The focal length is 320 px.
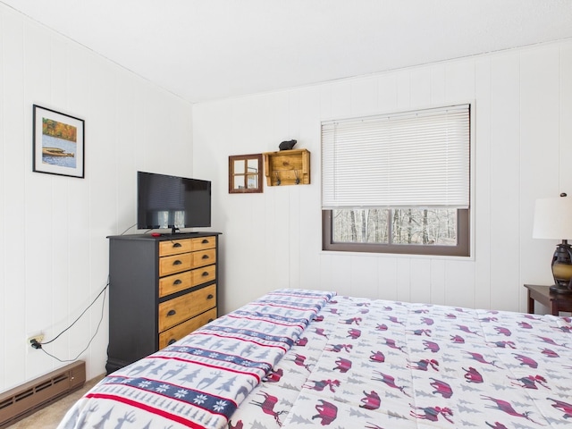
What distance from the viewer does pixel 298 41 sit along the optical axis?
2.32 m

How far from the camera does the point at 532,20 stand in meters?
2.08

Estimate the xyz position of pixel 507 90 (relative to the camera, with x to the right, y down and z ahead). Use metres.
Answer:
(1.72, -0.96, 2.48)

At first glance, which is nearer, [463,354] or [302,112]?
[463,354]

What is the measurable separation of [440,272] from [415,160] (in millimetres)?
970

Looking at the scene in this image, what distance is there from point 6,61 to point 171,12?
3.40 ft

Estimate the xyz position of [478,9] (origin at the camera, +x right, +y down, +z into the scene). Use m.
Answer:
(1.19, -1.26, 1.96)

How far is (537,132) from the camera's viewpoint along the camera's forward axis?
2398mm

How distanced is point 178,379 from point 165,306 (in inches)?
57.6

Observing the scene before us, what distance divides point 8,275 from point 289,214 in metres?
2.13

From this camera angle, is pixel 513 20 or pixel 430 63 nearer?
pixel 513 20

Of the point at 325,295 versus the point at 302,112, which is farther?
the point at 302,112

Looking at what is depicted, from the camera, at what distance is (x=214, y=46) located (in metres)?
2.39

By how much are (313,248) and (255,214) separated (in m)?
0.70

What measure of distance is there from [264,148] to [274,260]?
1141mm

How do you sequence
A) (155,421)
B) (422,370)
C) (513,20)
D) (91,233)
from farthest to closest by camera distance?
(91,233) > (513,20) > (422,370) > (155,421)

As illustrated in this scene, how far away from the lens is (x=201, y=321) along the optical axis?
2.83m

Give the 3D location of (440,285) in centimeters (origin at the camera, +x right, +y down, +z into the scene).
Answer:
(129, 59, 266)

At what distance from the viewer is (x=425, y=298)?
2693 millimetres

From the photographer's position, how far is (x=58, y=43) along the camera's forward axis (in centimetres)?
223

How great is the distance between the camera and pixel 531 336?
58.8 inches

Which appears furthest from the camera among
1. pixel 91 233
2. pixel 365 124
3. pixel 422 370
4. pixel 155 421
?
pixel 365 124

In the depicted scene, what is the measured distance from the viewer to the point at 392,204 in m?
2.81
